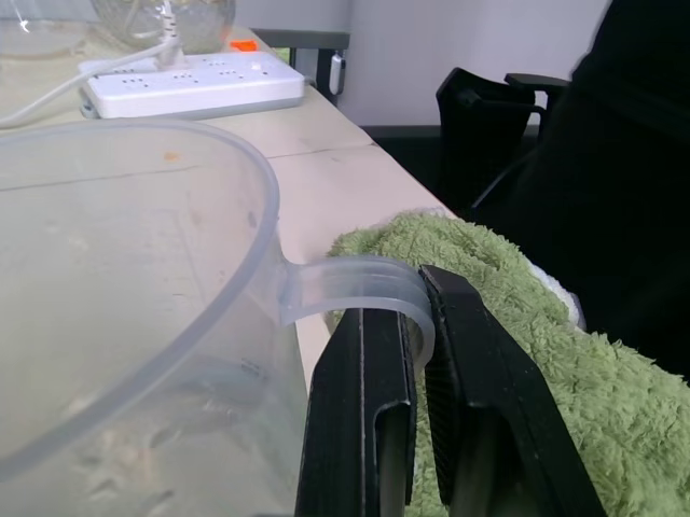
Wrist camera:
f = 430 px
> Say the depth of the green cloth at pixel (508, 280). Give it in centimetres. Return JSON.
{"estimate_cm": 18.8}
